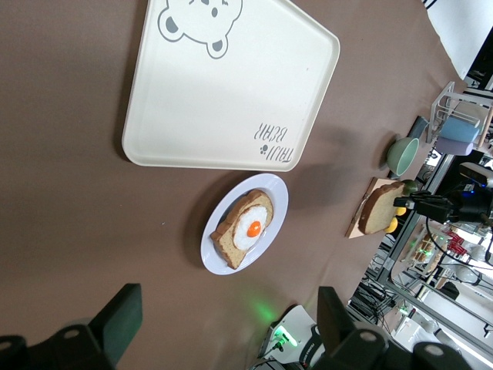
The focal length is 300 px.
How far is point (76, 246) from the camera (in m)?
0.384
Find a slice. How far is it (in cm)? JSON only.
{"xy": [223, 235], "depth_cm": 51.0}
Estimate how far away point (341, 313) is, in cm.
12.1
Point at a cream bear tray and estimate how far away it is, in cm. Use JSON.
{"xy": [233, 73], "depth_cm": 43.1}
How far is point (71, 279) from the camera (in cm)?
39.8
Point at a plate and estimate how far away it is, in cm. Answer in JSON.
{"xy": [271, 184], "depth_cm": 57.1}
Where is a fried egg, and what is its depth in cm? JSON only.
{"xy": [250, 225], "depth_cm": 54.1}
